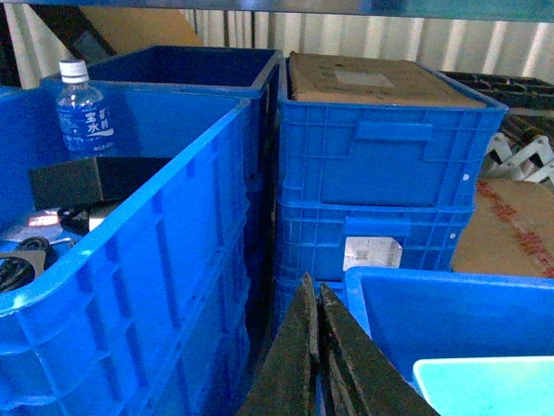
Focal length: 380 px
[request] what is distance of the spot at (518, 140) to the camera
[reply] 1.037 meters.
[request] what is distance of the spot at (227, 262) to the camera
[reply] 0.522 meters.
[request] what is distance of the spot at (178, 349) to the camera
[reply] 0.364 meters.
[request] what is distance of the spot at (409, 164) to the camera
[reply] 0.556 meters.
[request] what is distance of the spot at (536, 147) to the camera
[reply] 1.007 meters.
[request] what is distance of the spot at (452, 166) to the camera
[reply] 0.559 meters.
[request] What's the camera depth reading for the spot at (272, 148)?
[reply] 0.714 meters.
